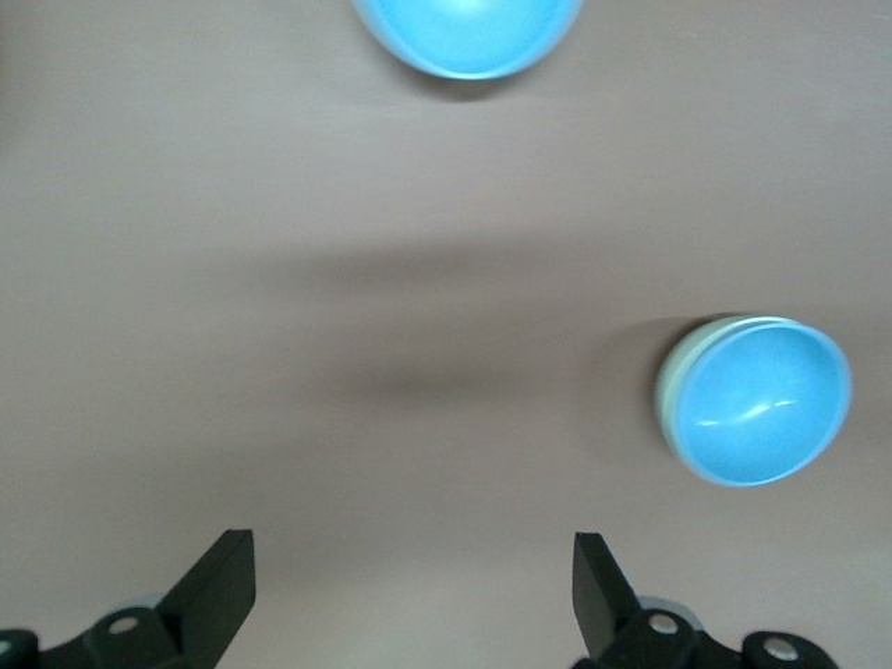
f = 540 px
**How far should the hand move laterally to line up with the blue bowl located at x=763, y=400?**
27 centimeters right.

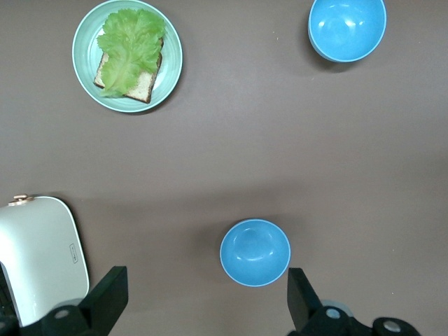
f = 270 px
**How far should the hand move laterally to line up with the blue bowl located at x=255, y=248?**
7 centimeters right.

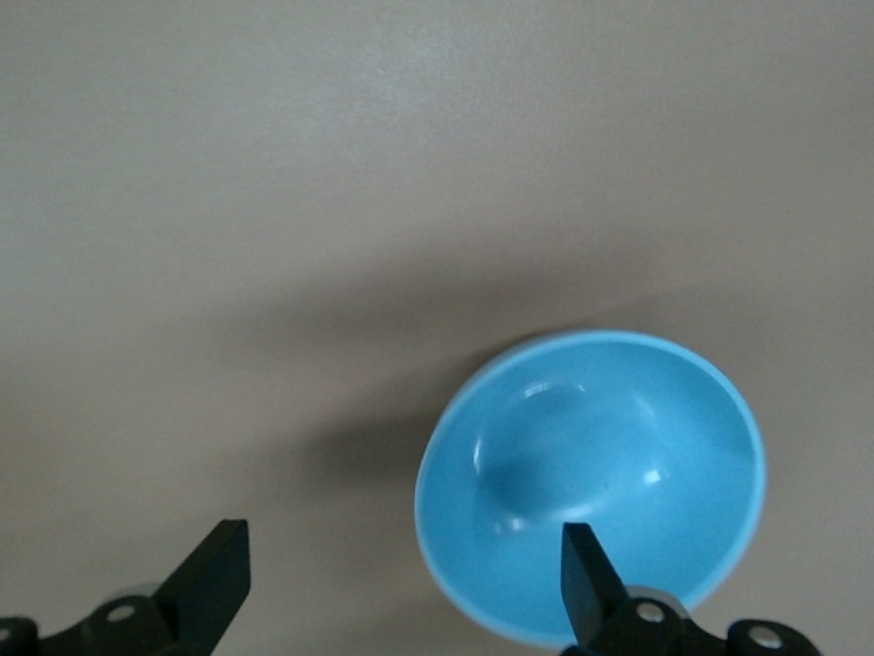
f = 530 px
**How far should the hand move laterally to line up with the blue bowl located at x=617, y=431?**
9 centimeters right.

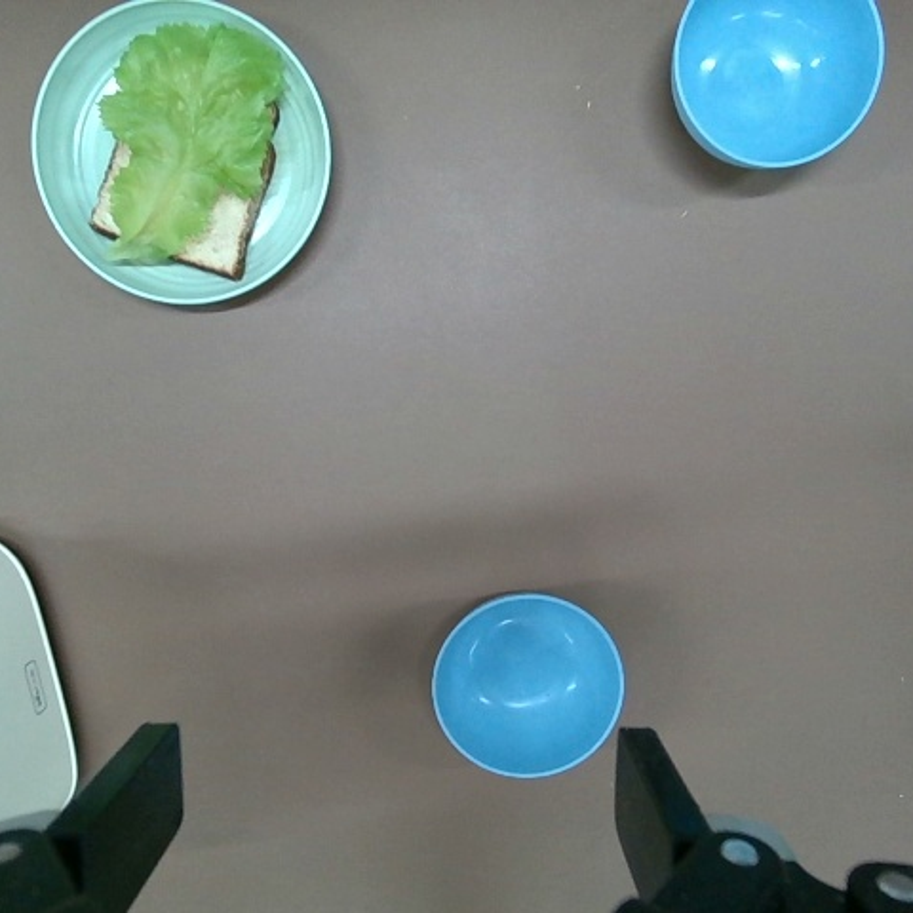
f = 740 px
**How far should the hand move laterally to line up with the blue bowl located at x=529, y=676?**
7 centimeters right.

